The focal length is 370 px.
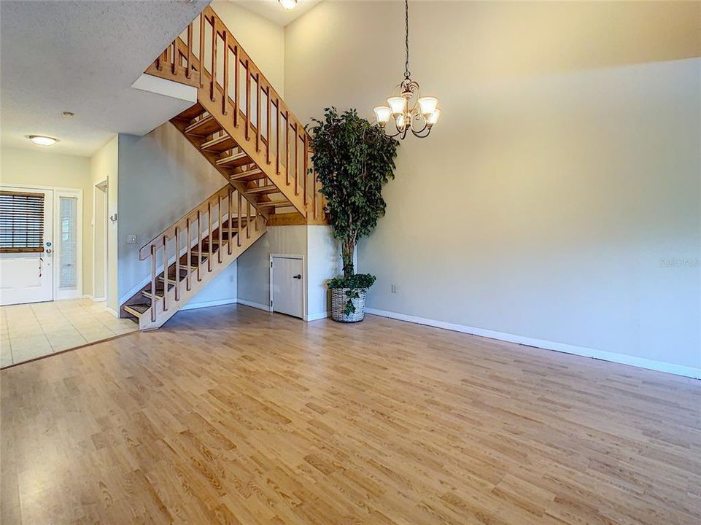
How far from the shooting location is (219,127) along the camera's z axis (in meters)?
4.41

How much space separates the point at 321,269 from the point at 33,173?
5311 millimetres

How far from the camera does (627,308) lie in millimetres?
3670

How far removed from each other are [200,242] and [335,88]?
11.3 ft

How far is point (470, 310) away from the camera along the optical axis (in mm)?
4816

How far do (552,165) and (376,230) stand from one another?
8.43ft

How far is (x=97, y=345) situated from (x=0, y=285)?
3762 mm

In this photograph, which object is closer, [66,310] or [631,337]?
[631,337]

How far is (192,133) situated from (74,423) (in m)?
3.80

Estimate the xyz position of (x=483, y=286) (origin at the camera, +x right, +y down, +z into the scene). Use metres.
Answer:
(1.66, 0.30, 4.67)

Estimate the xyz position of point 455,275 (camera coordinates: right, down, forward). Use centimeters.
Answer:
(138, 18, 493)

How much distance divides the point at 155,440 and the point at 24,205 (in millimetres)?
6359

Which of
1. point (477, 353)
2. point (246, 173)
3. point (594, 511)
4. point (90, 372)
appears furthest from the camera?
point (246, 173)

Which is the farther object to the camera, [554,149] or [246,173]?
[246,173]

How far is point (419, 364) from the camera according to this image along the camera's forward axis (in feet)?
12.0

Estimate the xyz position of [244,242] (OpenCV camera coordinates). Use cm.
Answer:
(-161, -31, 571)

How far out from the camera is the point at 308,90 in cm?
693

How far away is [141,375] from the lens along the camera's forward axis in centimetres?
335

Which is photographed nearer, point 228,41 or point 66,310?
point 228,41

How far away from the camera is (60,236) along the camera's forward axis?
22.4ft

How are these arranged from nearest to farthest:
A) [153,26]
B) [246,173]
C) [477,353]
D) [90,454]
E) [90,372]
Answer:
[90,454], [153,26], [90,372], [477,353], [246,173]

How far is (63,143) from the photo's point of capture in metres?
5.88

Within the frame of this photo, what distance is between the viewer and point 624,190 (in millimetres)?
3650
